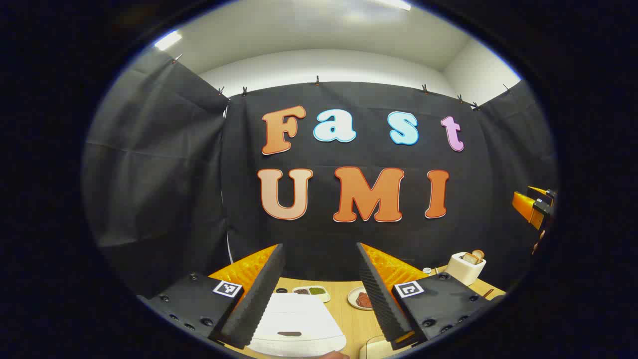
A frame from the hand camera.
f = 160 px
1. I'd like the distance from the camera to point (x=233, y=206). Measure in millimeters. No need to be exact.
About 898 mm
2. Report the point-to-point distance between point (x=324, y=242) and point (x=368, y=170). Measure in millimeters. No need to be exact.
About 465 mm
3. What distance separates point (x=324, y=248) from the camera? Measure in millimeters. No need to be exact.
About 758 mm
